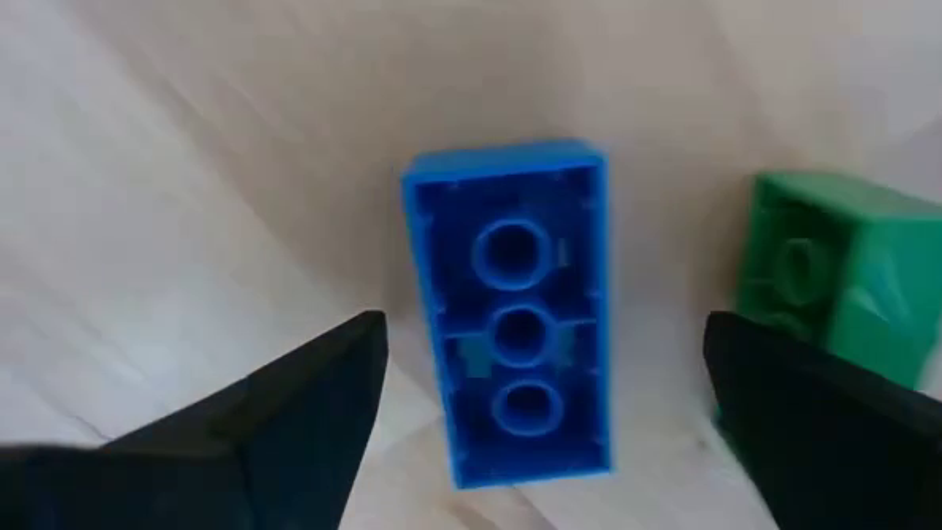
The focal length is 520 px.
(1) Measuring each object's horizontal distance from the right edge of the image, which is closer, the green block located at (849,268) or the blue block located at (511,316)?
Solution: The green block.
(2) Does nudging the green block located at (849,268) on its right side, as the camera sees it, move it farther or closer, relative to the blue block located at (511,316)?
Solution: Closer.
